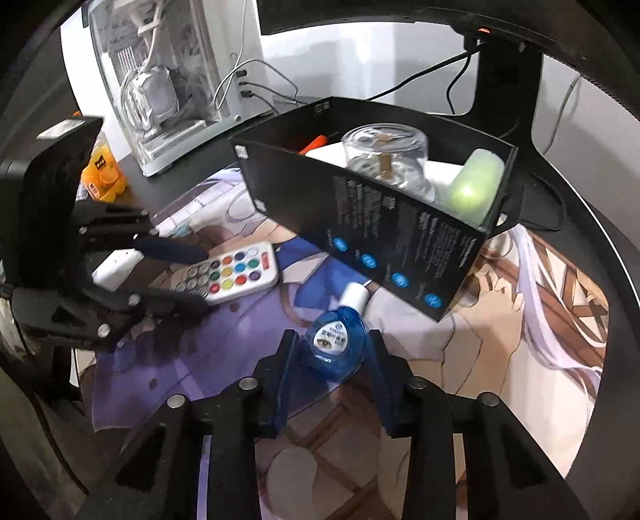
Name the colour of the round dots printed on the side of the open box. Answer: Bright blue.
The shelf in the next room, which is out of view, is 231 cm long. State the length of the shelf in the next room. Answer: The shelf in the next room is 231 cm long.
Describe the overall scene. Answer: A black robotic gripper reaches over a desk covered with an illustrated mat and closes around a small blue bottle. Behind it is an open black box holding a clear jar and a pale green item, with a small white remote to its left. A monitor stand, cables and a clear-sided case sit at the back, and another black mechanical arm is on the left.
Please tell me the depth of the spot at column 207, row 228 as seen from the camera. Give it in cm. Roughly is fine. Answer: 20
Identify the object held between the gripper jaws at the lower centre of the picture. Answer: It is a small translucent bottle with a white cap and a label.
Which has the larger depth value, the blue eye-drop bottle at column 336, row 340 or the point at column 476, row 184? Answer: blue eye-drop bottle
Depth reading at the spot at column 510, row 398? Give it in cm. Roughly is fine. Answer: 10
